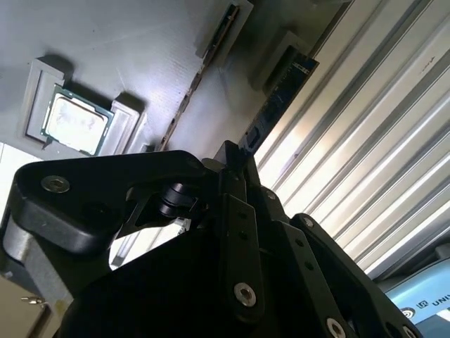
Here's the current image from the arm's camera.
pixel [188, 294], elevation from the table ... 13.7 cm
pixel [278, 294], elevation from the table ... 13.3 cm
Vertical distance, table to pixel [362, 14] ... 0.0 cm
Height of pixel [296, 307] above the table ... 13.8 cm
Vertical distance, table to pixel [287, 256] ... 12.2 cm
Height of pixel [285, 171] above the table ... 0.0 cm
